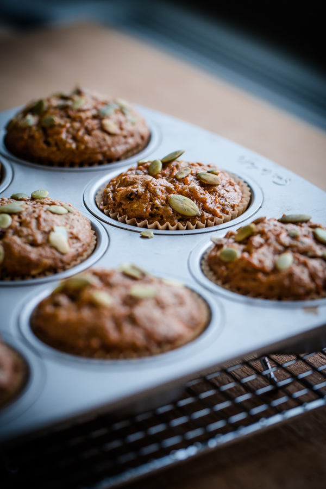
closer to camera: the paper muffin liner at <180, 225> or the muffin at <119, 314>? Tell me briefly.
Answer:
Closer: the muffin
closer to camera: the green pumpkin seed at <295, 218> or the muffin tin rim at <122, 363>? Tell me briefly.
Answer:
Closer: the muffin tin rim
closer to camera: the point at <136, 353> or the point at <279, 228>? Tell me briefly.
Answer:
Closer: the point at <136, 353>
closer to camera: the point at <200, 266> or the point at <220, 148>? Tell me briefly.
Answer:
Closer: the point at <200, 266>
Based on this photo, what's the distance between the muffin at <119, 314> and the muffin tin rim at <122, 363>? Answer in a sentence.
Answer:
My estimate is 1.9 cm.
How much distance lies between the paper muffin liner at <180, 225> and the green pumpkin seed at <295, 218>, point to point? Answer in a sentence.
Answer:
It's about 5.1 cm.
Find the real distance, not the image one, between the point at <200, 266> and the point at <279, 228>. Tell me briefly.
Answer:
Close to 3.7 cm.
